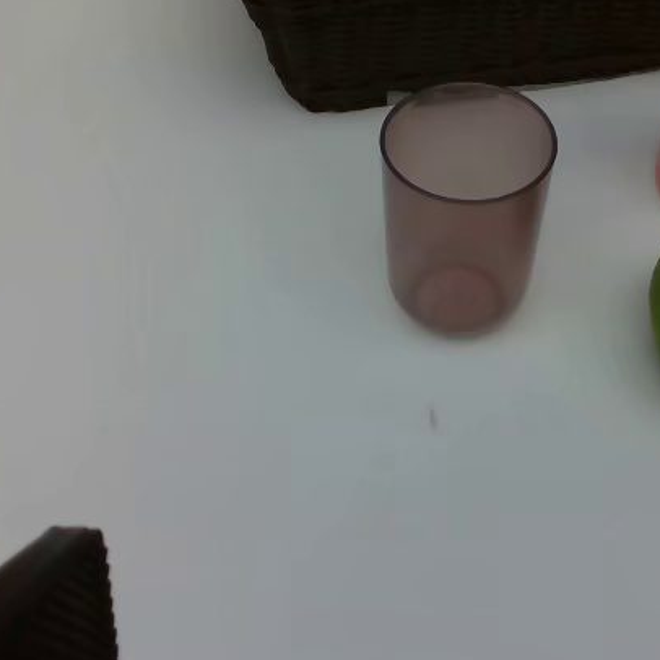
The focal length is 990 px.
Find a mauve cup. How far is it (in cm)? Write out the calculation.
Position in the image: (468, 150)
Endpoints: (468, 83), (468, 334)
Apparent span = 334 - 83 = 251 px
Actual span ≈ 11.4 cm
Distance from the camera = focal length * actual span / apparent span = 990 * 11.4 / 251 = 45.0 cm
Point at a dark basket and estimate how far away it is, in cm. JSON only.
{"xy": [371, 5], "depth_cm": 49.7}
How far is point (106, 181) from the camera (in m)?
0.535
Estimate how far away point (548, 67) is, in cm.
55.7
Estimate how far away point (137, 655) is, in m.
0.370
